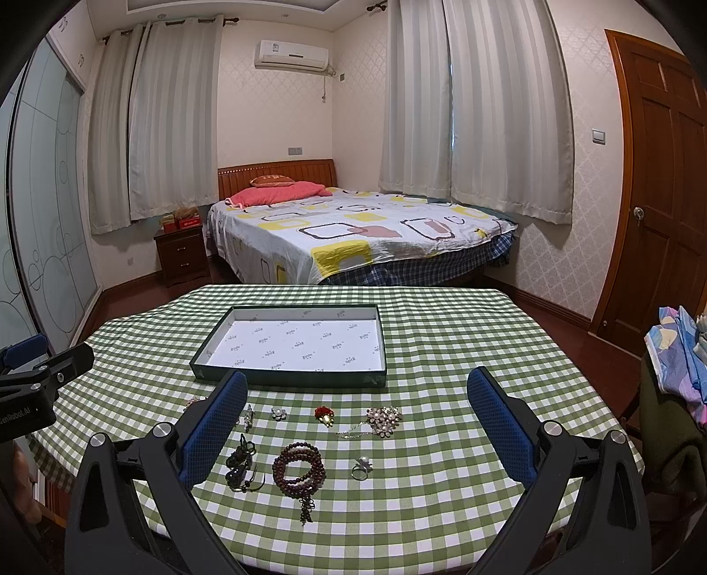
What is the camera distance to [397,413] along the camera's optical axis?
345 millimetres

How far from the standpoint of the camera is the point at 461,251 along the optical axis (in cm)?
125.0

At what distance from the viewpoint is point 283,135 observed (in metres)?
2.537

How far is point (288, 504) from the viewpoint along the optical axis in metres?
0.227

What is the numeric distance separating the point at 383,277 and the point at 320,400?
63.5 cm

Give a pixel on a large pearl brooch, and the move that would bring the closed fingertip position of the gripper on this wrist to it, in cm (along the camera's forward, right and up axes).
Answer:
(383,419), offset (20.4, 3.3, -12.8)

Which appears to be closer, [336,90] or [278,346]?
[278,346]

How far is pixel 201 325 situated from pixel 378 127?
2.504 metres

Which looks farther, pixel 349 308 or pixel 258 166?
pixel 258 166

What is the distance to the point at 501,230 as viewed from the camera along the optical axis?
1.470 metres

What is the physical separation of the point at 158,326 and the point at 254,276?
805 millimetres

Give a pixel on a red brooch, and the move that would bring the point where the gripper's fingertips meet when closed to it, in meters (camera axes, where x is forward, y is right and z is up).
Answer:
(324, 415), offset (0.217, -0.046, -0.127)

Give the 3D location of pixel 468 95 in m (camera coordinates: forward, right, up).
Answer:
(1.396, 0.780, 1.407)

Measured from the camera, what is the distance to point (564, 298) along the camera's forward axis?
1411 mm

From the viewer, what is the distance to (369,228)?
1105 mm

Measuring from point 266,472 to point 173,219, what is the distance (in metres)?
2.479

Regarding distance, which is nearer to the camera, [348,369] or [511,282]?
[348,369]

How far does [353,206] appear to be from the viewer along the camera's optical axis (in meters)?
1.730

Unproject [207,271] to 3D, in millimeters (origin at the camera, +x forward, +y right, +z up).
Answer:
(2203, -1364, 220)

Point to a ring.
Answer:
[360,471]
